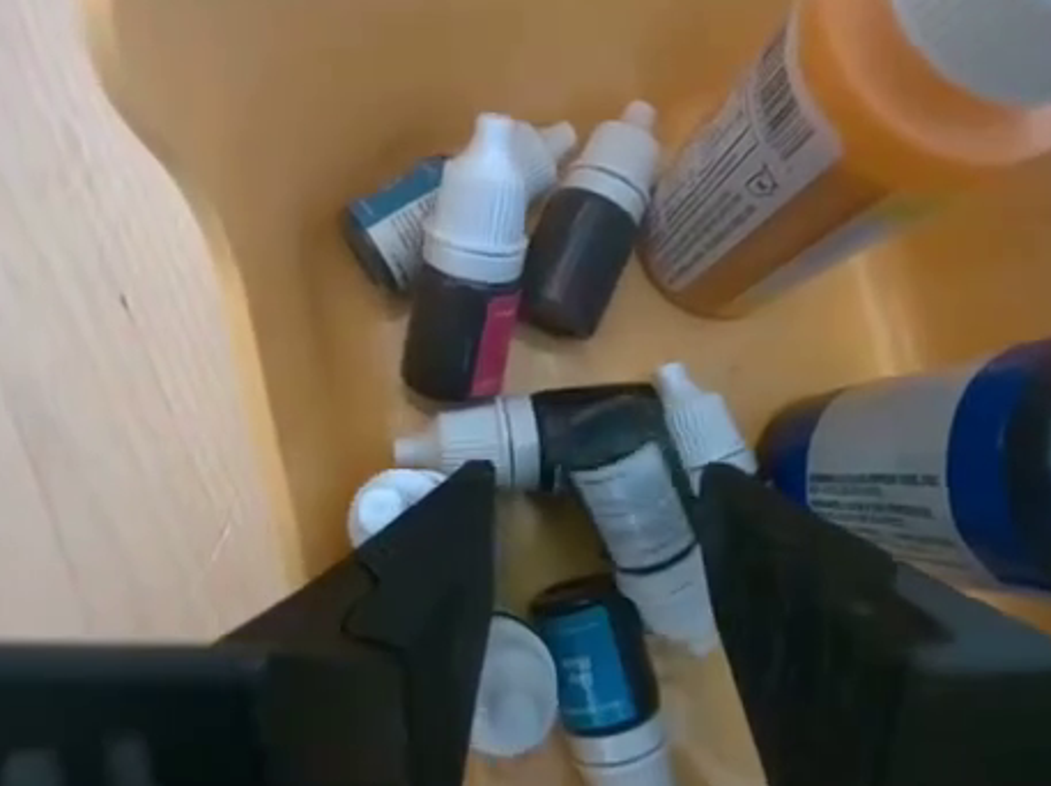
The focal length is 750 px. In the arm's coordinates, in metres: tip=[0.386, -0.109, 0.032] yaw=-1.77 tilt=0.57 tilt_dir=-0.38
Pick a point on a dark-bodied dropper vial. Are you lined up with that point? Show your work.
Dark-bodied dropper vial: at (592, 442)
Spot straight below the gripper: (576, 512)
Offset right in the picture ~ 0.002 m
Offset up in the picture ~ 0.012 m
Picture right, in the arm's axes = (cos(yaw), sin(yaw)) = (cos(-1.77), sin(-1.77)) = (-0.198, -0.980)
Picture up, in the arm's axes = (-sin(yaw), cos(yaw)) = (0.980, -0.198)
Move = offset right * picture right + offset up * picture up = 0.002 * (-0.198, -0.980) + 0.012 * (0.980, -0.198) = (0.011, -0.004) m
Goal = tip + move = (0.386, -0.109) + (0.011, -0.004) = (0.397, -0.113) m
Distance to move = sqrt(0.011**2 + (-0.004)**2) = 0.012 m
Lined up (within 0.02 m)? 0.012 < 0.02, so yes
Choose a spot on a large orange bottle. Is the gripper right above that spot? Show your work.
Large orange bottle: at (870, 132)
Spot straight below the gripper: (576, 512)
Offset right in the picture ~ 0.025 m
Offset up in the picture ~ 0.043 m
Picture right, in the arm's axes = (cos(yaw), sin(yaw)) = (cos(-1.77), sin(-1.77)) = (-0.198, -0.980)
Picture up, in the arm's axes = (-sin(yaw), cos(yaw)) = (0.980, -0.198)
Move = offset right * picture right + offset up * picture up = 0.025 * (-0.198, -0.980) + 0.043 * (0.980, -0.198) = (0.037, -0.033) m
Goal = tip + move = (0.386, -0.109) + (0.037, -0.033) = (0.423, -0.142) m
Distance to move = sqrt(0.037**2 + (-0.033)**2) = 0.050 m
Lined up (within 0.02 m)? 0.050 >= 0.02, so no
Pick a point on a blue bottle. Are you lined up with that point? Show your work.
Blue bottle: at (1006, 490)
Spot straight below the gripper: (576, 512)
Offset right in the picture ~ 0.044 m
Offset up in the picture ~ 0.002 m
Picture right, in the arm's axes = (cos(yaw), sin(yaw)) = (cos(-1.77), sin(-1.77)) = (-0.198, -0.980)
Picture up, in the arm's axes = (-sin(yaw), cos(yaw)) = (0.980, -0.198)
Move = offset right * picture right + offset up * picture up = 0.044 * (-0.198, -0.980) + 0.002 * (0.980, -0.198) = (-0.007, -0.044) m
Goal = tip + move = (0.386, -0.109) + (-0.007, -0.044) = (0.379, -0.153) m
Distance to move = sqrt((-0.007)**2 + (-0.044)**2) = 0.045 m
Lined up (within 0.02 m)? 0.045 >= 0.02, so no
